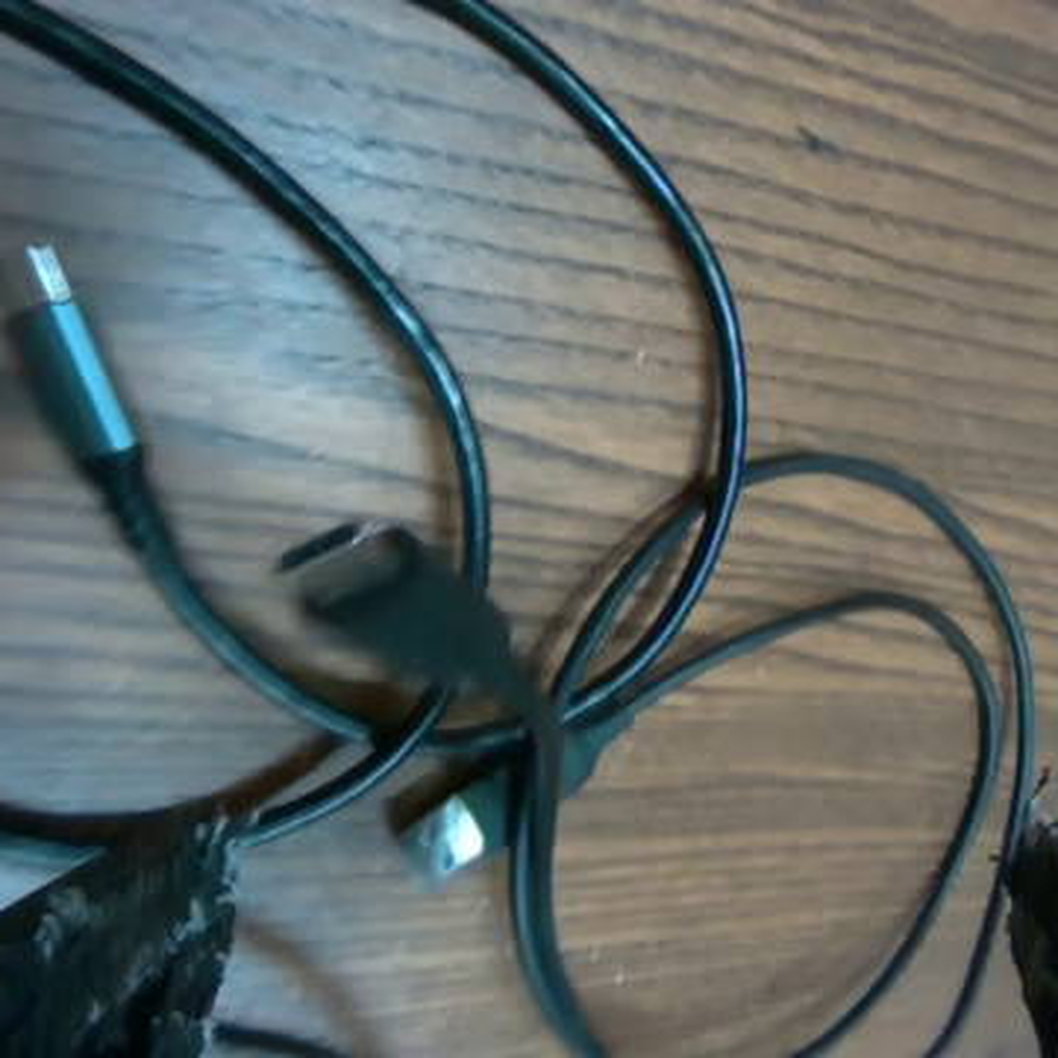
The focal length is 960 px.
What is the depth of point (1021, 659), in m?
0.254
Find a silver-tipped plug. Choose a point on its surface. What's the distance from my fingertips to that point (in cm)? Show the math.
Where the fingertips would meet: pixel (628, 868), depth ≈ 9.5 cm
Silver-tipped plug: pixel (51, 336), depth ≈ 12.8 cm
Ahead = object depth - fingertip depth = 12.8 - 9.5 = 3.3 cm
Right of the fingertips ≈ -7.8 cm
Down from the fingertips ≈ -6.0 cm
Total distance = √(ahead² + right² + down²) = √(3.3² + (-7.8)² + (-6.0)²) = 10.4 cm
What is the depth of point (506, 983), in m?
0.192
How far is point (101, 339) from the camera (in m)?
0.134
